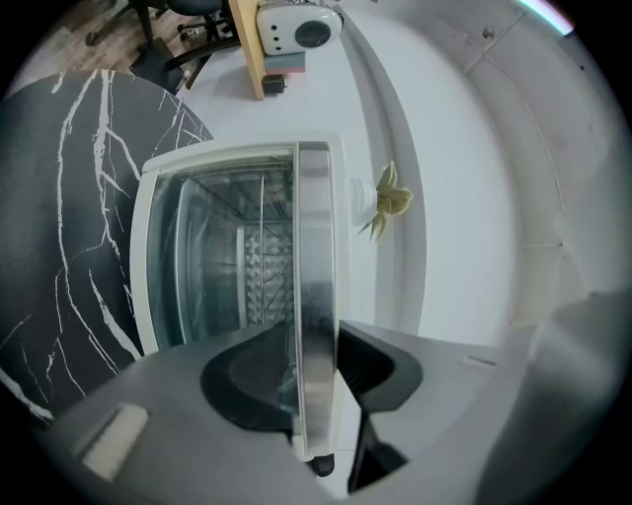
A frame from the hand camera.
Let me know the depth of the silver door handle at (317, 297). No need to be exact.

0.08 m

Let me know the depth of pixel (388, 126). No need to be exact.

0.70 m

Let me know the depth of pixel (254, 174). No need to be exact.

0.14 m

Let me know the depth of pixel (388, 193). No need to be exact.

0.16 m

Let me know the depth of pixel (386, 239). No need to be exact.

0.71 m

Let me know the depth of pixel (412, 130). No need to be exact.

0.55 m

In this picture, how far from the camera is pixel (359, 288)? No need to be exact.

0.70 m

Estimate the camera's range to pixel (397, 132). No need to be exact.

0.64 m

